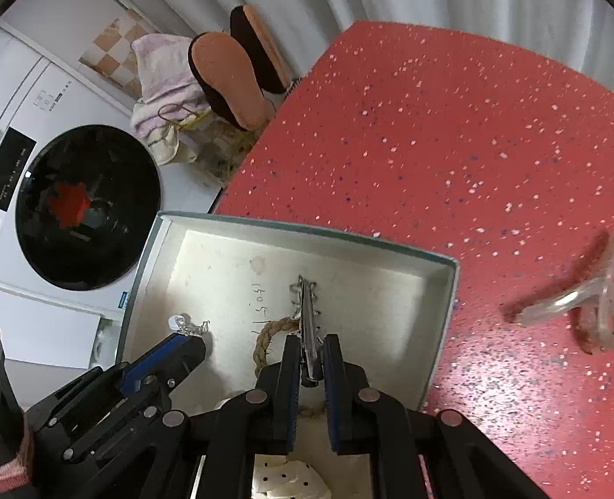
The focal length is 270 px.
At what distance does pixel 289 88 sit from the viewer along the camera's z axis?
1.885 feet

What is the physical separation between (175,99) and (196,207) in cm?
51.5

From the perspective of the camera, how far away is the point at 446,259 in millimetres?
103

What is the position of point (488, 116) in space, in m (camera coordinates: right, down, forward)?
(0.134, -0.104, 0.151)

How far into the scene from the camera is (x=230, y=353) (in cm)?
16.1

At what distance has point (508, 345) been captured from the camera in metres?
0.106

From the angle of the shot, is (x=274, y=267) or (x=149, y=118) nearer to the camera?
(x=274, y=267)

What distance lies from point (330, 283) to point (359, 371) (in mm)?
68

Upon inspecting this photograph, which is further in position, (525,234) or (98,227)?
(98,227)

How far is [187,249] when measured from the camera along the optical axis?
8.25 inches

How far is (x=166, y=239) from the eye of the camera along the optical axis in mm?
200

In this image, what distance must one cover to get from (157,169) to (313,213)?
76.8 cm

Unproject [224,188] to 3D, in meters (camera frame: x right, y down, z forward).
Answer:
(-0.328, -0.248, 1.026)

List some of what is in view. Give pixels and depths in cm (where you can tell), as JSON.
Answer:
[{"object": "red worktop", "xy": [448, 130], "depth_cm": 16.0}, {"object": "white box", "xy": [442, 293]}, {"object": "silver clip", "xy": [306, 328], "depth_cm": 13.5}]

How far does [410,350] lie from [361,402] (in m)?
0.067

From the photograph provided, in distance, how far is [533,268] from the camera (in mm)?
112

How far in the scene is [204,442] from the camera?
5.6 centimetres

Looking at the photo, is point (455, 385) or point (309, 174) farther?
point (309, 174)
